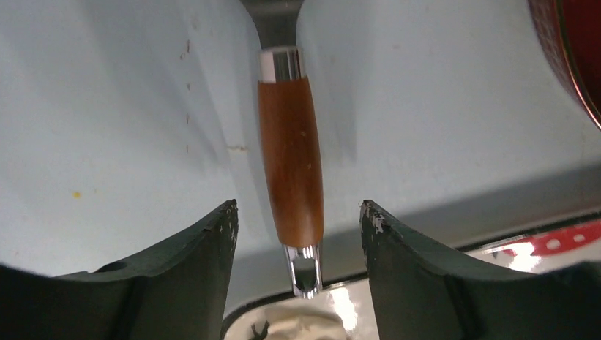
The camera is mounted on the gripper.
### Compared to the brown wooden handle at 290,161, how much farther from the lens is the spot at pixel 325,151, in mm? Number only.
26

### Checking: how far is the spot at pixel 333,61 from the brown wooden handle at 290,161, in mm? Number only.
47

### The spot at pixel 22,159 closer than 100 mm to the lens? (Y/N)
N

